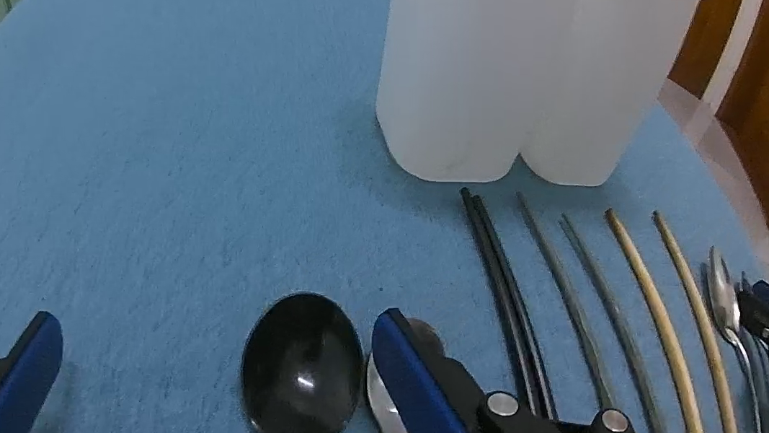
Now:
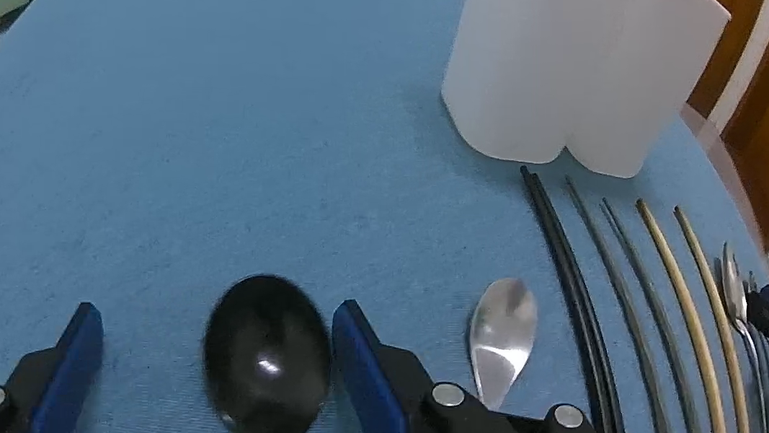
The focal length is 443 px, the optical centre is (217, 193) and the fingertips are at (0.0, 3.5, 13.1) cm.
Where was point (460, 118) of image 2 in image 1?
[392, 139]
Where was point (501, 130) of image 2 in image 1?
[436, 151]
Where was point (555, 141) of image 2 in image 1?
[507, 153]
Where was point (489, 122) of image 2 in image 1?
[421, 143]
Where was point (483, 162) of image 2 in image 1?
[416, 187]
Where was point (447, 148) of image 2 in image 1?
[374, 174]
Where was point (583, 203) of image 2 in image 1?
[536, 222]
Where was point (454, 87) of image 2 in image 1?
[386, 105]
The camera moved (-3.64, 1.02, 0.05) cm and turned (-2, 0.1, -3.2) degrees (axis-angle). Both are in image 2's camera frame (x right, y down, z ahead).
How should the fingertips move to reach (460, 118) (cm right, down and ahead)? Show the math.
In image 1: (392, 139)
Lens distortion: too large to triangulate
Depth by eye: about 18.6 cm
Right of the camera: about 11.6 cm
Down from the camera: about -3.6 cm
From the fingertips = (right, down, depth) - fingertips = (11.6, -3.6, 18.6) - (0.0, 3.5, 13.1) = (11.6, -7.1, 5.5) cm
Between the fingers? no
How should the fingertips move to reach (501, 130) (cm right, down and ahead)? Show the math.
In image 1: (436, 151)
Lens distortion: too large to triangulate
Depth by eye: about 17.0 cm
Right of the camera: about 13.0 cm
Down from the camera: about -2.9 cm
From the fingertips = (right, down, depth) - fingertips = (13.0, -2.9, 17.0) - (0.0, 3.5, 13.1) = (13.0, -6.4, 3.9) cm
Between the fingers? no
